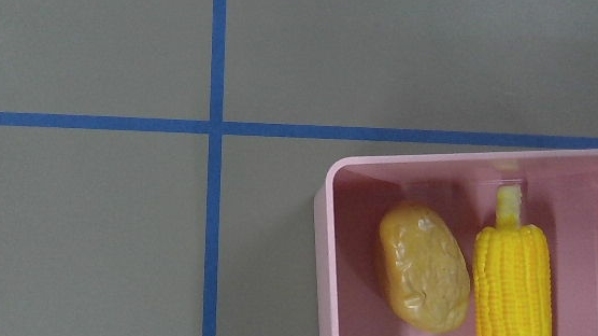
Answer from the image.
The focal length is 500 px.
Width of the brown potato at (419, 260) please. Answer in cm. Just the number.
6

